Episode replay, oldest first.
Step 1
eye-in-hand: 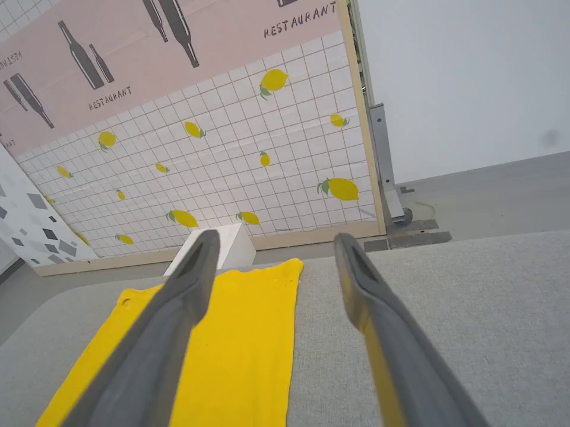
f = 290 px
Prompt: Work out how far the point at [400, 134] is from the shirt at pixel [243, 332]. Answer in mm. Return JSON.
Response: {"result_mm": 827}

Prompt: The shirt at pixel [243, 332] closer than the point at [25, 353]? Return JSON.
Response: {"result": true}

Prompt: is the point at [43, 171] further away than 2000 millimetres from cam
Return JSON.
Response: {"result": false}

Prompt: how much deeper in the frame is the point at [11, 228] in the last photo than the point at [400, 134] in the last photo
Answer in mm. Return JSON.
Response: {"result_mm": 348}

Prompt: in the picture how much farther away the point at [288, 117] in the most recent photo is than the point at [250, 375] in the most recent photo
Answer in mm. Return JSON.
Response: {"result_mm": 478}

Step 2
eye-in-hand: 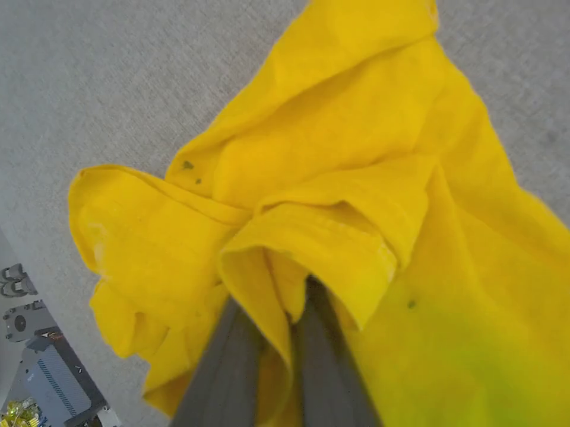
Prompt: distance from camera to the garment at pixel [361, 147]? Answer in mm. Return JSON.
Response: {"result_mm": 102}

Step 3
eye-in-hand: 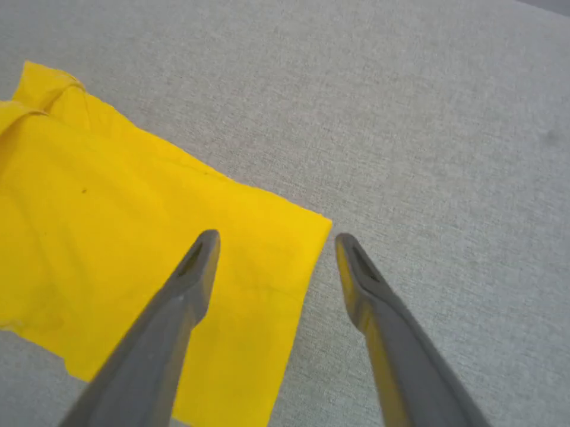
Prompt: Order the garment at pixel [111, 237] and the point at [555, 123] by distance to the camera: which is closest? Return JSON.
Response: {"result": "garment at pixel [111, 237]"}

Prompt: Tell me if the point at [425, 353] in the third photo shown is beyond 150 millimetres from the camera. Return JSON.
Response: {"result": false}

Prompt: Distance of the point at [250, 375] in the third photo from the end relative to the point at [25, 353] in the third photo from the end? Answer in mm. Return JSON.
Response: {"result_mm": 462}

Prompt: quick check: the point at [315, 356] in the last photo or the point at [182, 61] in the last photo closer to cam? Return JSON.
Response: {"result": "point at [315, 356] in the last photo"}

